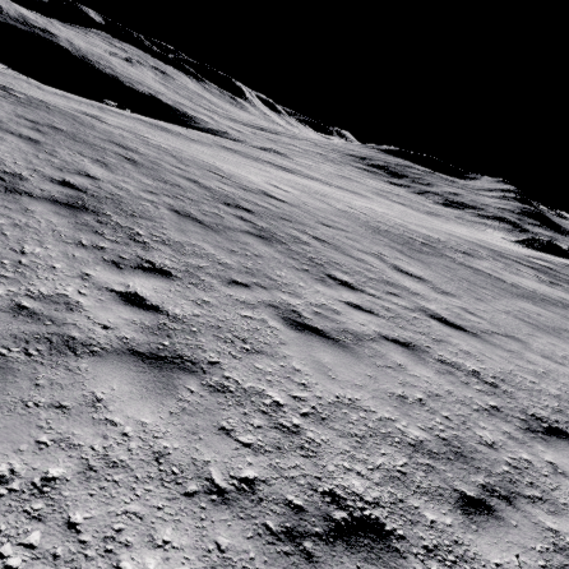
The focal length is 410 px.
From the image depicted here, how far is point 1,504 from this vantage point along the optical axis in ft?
6.81

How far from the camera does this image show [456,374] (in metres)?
6.23

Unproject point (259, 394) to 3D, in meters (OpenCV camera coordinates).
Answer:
(-0.25, 1.07, 3.92)

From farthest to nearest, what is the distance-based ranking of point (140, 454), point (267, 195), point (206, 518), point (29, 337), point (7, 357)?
point (267, 195) → point (29, 337) → point (7, 357) → point (140, 454) → point (206, 518)

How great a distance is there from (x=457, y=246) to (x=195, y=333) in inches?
758

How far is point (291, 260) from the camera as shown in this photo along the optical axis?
8560 millimetres

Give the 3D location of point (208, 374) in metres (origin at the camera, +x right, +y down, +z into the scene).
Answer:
(-0.75, 0.88, 3.90)

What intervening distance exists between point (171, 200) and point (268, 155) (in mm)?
65349

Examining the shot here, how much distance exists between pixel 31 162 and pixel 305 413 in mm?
7405

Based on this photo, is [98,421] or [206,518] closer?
[206,518]

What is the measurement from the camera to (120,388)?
10.7 ft

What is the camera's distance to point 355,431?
3.96 meters

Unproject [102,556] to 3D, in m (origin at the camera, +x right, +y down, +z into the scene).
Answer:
(-0.97, 1.45, 2.05)

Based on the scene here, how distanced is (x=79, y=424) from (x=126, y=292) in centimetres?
224

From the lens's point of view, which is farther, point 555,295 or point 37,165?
point 555,295

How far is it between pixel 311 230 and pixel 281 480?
944 cm

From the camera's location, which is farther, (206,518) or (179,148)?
(179,148)

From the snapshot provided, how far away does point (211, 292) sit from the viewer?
224 inches

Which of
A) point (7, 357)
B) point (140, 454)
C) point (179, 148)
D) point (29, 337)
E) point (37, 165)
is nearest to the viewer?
point (140, 454)

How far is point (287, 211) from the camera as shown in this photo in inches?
520

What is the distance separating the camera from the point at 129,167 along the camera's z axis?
34.0ft

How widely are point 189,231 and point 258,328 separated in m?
3.32

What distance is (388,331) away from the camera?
6.90m
